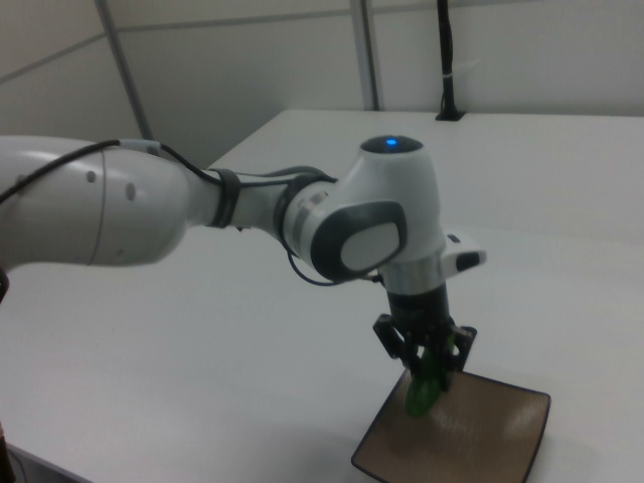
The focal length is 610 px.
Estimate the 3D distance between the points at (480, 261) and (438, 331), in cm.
10.6
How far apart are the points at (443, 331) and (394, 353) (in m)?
0.091
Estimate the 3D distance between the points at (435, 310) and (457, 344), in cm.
6.1
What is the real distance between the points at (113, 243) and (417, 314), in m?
0.379
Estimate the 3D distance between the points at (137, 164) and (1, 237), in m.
0.121
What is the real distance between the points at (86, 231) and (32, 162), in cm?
6.7
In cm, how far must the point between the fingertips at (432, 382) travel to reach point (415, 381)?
2.4
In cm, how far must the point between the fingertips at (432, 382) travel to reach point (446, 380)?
3.1
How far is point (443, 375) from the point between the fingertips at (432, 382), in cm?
3.9
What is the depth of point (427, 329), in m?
0.777
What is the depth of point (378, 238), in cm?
63.8
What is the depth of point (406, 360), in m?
0.825
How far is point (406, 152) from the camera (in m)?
0.641
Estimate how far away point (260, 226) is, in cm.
72.4
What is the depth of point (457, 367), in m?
0.784
